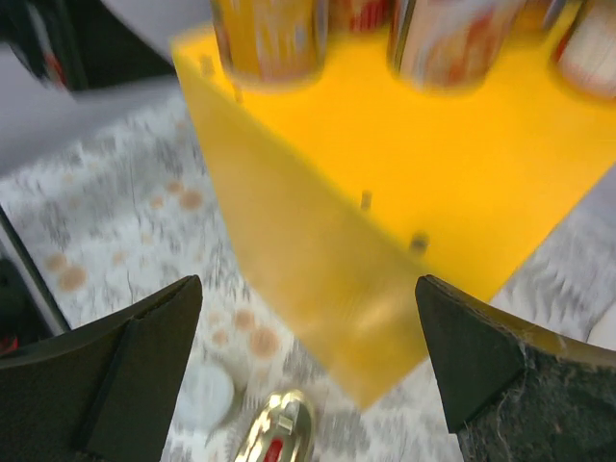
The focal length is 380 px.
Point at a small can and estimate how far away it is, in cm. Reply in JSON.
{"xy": [272, 42], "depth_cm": 19.2}
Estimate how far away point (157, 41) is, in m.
0.693
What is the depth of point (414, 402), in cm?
45.3
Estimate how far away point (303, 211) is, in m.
0.227
